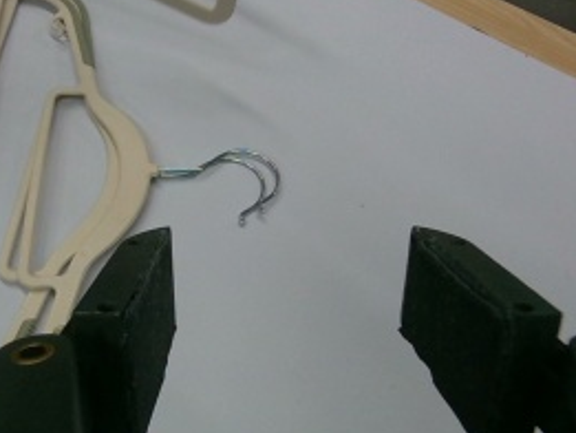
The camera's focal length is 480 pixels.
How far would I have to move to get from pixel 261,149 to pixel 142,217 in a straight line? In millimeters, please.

93 mm

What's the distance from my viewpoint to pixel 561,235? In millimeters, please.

308 mm

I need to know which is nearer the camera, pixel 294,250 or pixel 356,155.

Pixel 294,250

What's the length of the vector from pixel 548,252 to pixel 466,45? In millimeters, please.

195 mm

